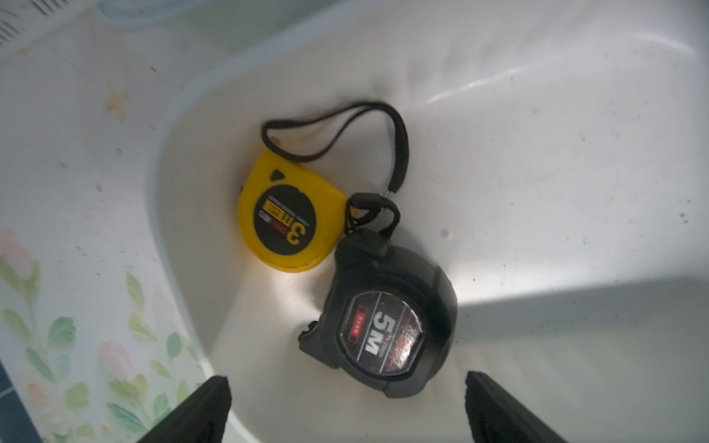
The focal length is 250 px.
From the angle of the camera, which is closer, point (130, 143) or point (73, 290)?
point (130, 143)

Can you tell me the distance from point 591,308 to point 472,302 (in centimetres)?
5.8

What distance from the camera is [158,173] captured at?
3.84 inches

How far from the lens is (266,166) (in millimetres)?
126

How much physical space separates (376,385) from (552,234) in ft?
0.373

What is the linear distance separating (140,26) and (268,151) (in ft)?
0.388

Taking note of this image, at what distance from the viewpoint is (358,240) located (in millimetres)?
118

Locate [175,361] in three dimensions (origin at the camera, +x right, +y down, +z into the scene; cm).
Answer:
(-14.7, 10.0, 21.3)

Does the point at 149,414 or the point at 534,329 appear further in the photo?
the point at 149,414

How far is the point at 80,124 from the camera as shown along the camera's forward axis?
0.176 metres

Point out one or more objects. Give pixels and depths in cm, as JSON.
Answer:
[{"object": "black tape measure", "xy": [388, 326], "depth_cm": 11.1}, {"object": "storage box", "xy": [537, 133], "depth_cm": 11.7}, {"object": "yellow tape measure", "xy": [284, 222], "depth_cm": 12.9}]

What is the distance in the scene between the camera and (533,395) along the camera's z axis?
0.128 metres

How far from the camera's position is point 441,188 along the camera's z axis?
132 millimetres

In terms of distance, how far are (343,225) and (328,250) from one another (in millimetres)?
14

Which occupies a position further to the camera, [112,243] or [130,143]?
[112,243]

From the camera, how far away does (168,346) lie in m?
0.210

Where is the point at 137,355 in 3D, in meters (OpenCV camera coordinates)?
(-0.186, 0.098, 0.221)

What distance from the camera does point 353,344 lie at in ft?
0.385
